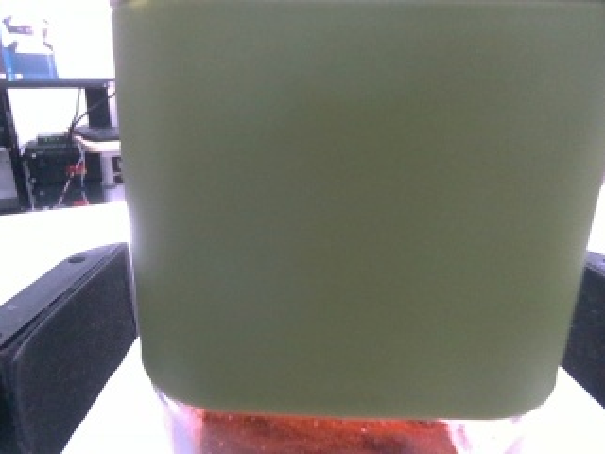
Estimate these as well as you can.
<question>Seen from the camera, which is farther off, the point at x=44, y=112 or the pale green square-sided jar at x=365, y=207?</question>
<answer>the point at x=44, y=112</answer>
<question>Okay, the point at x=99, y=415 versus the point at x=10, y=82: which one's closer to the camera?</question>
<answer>the point at x=99, y=415</answer>
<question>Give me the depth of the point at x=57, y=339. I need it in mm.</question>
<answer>62 millimeters</answer>
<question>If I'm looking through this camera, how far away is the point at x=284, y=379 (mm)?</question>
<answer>42 millimeters</answer>
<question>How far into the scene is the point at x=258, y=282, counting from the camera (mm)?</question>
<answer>39 millimeters</answer>
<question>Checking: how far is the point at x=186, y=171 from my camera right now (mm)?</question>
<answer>36 millimeters</answer>
